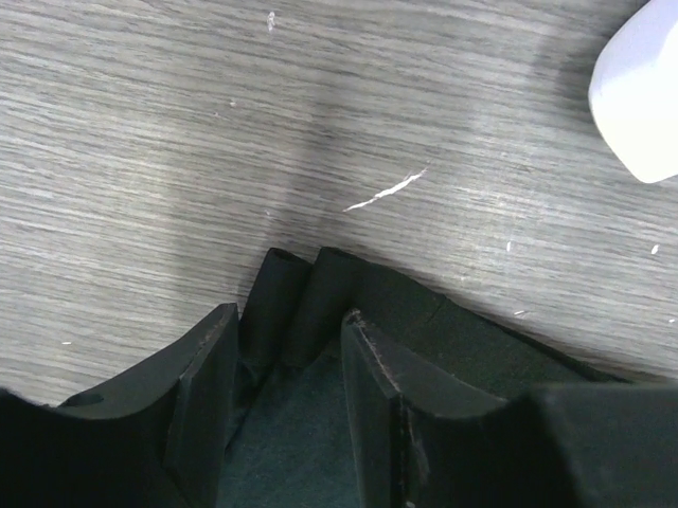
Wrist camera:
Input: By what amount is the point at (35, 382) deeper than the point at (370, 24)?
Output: That's about 5.0 cm.
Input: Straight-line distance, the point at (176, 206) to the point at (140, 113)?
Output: ~2.9 cm
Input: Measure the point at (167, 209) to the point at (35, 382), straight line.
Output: 9.7 cm
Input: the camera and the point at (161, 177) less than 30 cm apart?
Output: Yes
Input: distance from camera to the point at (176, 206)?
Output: Somewhere near 13.9 cm.
